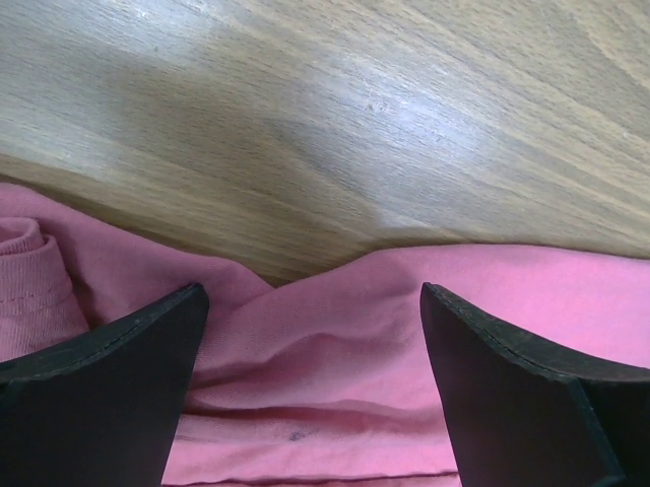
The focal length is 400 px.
Operator: Measure how far pixel (243,214) and pixel (411,54) are from each other. Measure in cm.
Robot: 8.3
Operator: What's the camera's distance to pixel (411,54) in cm?
Robot: 13.9
Operator: what depth is pixel (442,266) at
Measure in cm.
Robot: 17.1
Operator: Which one is closer up, pixel (415,391) or pixel (243,214)?
Robot: pixel (243,214)
Operator: Compute the depth of pixel (136,166) in camera coordinates. Measure in cm.
Robot: 13.1
